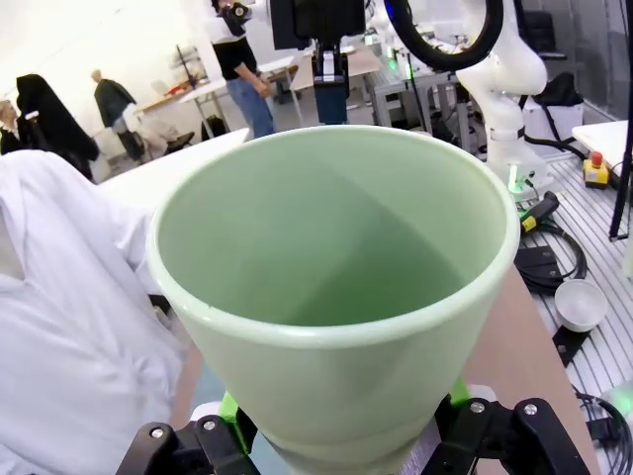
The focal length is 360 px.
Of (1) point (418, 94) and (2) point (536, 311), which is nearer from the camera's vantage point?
(2) point (536, 311)

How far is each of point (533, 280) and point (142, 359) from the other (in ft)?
2.509

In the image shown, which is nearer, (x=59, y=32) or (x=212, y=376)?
(x=212, y=376)

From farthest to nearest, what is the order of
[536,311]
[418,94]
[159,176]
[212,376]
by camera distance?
[418,94], [159,176], [212,376], [536,311]

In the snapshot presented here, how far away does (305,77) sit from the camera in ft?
7.254

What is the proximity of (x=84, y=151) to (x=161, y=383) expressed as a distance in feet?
8.925

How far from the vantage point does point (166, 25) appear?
3.667 m

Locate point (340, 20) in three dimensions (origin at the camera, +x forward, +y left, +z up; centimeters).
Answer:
(26.8, -2.1, 19.2)

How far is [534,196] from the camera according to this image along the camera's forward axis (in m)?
0.865

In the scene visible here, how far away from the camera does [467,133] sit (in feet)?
7.655

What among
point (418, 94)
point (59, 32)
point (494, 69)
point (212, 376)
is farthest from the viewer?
point (59, 32)

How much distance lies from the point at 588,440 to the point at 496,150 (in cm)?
79.2

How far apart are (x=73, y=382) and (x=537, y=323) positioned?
2.188ft

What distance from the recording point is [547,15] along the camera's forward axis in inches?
83.20

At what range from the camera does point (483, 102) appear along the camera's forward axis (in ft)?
2.760

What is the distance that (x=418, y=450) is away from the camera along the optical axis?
368 millimetres

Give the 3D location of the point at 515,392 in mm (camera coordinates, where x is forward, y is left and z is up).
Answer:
(392, -261, -195)

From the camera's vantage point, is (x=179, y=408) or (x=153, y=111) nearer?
(x=179, y=408)

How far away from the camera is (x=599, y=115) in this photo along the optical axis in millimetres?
2700

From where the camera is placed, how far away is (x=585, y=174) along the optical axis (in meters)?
0.857

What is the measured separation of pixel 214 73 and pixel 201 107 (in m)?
0.461

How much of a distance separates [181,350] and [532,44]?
10.540 feet

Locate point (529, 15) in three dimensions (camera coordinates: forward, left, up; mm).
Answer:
(2142, -1751, 1868)
